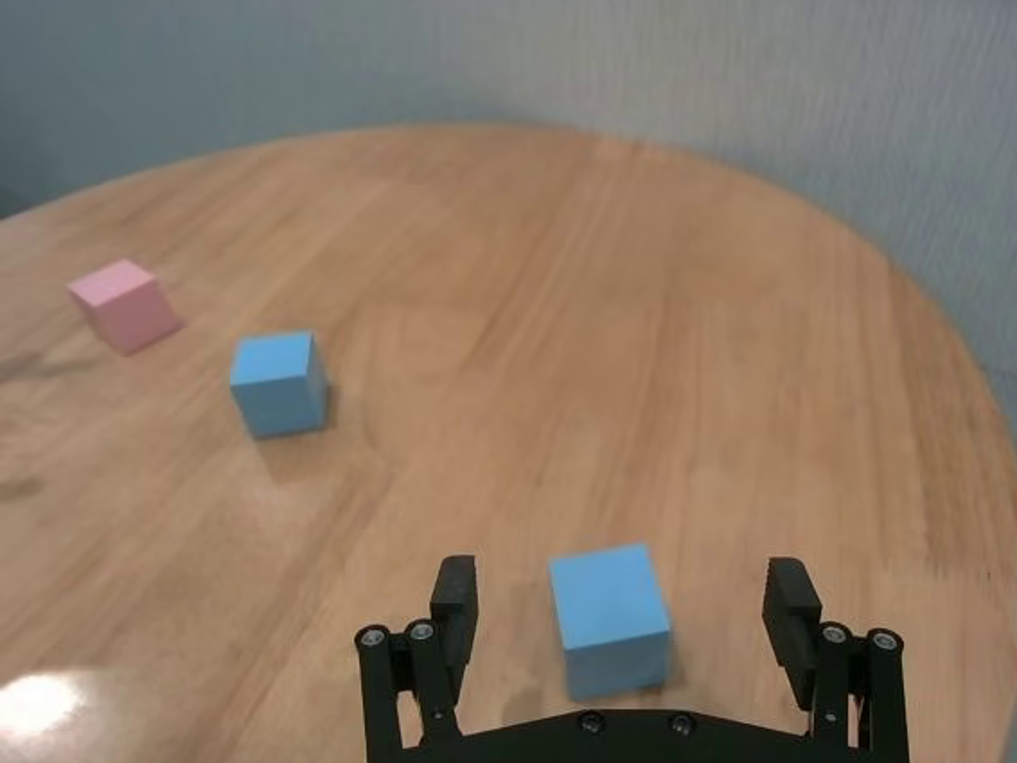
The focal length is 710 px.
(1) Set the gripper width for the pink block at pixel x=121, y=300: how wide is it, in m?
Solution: 0.035 metres
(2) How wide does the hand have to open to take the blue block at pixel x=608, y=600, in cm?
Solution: 2.9 centimetres
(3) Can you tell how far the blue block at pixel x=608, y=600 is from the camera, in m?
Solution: 0.201 metres
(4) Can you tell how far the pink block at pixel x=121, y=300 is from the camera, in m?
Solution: 0.331 metres
